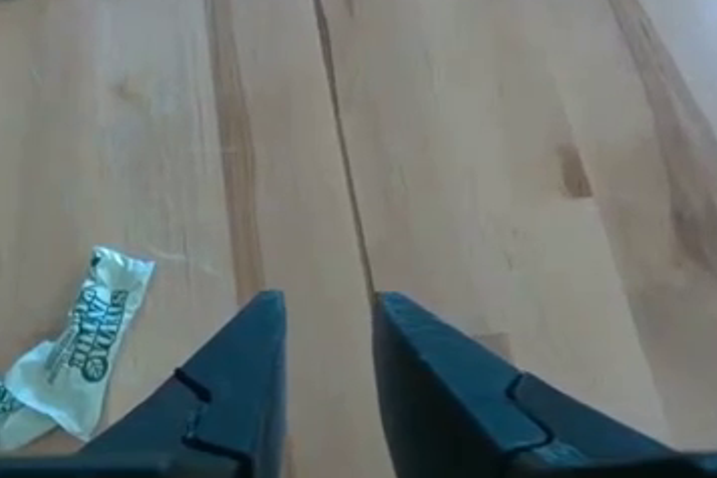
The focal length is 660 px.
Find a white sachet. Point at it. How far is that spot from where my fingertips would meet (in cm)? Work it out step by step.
Where the fingertips would meet: pixel (343, 327), depth ≈ 10.9 cm
White sachet: pixel (59, 376), depth ≈ 19.8 cm
Forward = object depth − fingertip depth = 19.8 − 10.9 = 8.9 cm
Right of the fingertips ≈ -7.7 cm
Down from the fingertips ≈ 3.0 cm
Straight-line distance = √(forward² + right² + down²) = √(8.9² + (-7.7)² + 3.0²) = 12.1 cm
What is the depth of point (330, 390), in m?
0.208
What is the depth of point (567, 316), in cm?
21.8
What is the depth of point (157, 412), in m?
0.065
